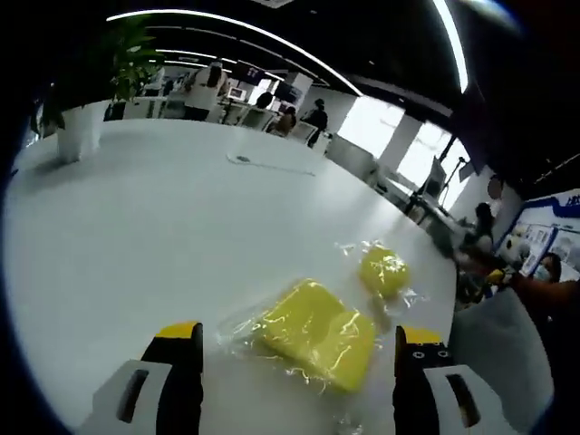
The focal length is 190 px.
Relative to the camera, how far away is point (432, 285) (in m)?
0.36

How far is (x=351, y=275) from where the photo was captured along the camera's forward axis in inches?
10.45

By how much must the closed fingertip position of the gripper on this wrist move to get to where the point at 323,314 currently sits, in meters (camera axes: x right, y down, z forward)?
(0.022, 0.012, 0.017)

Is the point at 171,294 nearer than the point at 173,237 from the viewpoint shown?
Yes

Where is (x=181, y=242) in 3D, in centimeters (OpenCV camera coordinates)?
(-12.7, 0.9, 18.0)

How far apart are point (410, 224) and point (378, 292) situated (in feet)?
1.98

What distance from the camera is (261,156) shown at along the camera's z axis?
0.54 m

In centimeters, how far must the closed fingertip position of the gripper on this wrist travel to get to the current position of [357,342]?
6.0

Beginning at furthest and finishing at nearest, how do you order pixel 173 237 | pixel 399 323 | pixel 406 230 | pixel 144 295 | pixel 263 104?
pixel 263 104 > pixel 406 230 > pixel 399 323 > pixel 173 237 > pixel 144 295

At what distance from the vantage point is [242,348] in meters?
0.13

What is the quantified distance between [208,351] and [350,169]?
1569 mm

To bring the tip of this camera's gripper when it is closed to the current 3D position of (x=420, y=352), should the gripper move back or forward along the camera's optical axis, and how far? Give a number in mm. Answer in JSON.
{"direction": "back", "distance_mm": 60}

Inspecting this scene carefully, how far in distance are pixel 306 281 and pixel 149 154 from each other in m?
0.40

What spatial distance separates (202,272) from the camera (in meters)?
0.17

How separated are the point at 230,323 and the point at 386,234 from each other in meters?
0.44

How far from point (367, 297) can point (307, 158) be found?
2.311 feet

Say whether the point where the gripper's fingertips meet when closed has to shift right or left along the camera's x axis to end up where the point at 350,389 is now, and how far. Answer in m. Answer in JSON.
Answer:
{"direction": "right", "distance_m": 0.038}

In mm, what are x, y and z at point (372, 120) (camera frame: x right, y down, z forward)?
(1834, -2828, 3929)

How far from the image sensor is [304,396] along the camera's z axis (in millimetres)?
111

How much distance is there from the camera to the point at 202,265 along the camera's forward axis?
0.17 metres

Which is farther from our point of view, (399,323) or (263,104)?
(263,104)

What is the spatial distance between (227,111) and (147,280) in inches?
137.88

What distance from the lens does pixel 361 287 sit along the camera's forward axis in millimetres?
251

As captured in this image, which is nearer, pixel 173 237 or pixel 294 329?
pixel 294 329

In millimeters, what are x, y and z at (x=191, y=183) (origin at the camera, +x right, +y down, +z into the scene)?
(-177, -84, 273)

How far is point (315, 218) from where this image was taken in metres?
0.36

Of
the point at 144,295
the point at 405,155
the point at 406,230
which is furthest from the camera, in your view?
the point at 405,155
